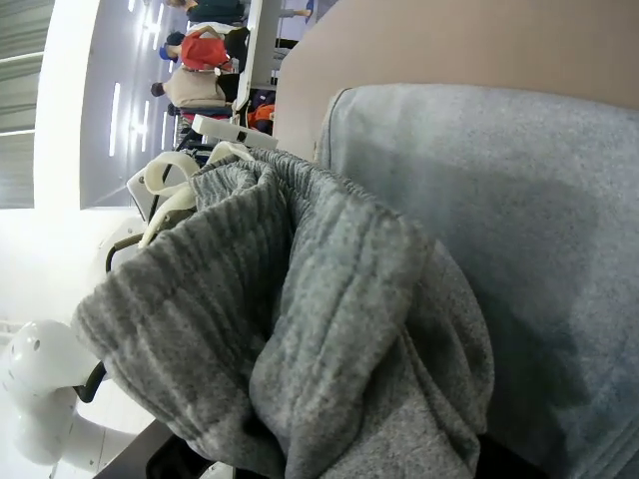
Q: Find the depth of the surface at (41, 129).
A: 2.83 m B: 2.01 m
A: A
Q: How far off is the surface at (427, 116) from whoever took this picture?
A: 0.10 m B: 0.18 m
A: B
Q: Find the distance between the surface at (530, 314) and the camera.
A: 0.07 m B: 0.12 m C: 0.19 m D: 0.04 m
A: B
Q: How far do you reckon the surface at (427, 116) is from the surface at (54, 93)?
A: 0.43 m B: 0.92 m C: 4.14 m D: 1.95 m
A: C
Q: Compare the surface at (11, 155) with the surface at (114, 372): which one is closer to the camera?
A: the surface at (11, 155) B: the surface at (114, 372)
A: B
Q: The surface at (84, 164) vs the surface at (54, 93): how much deeper into the scene is the first?
A: 0.91 m B: 0.49 m
A: B
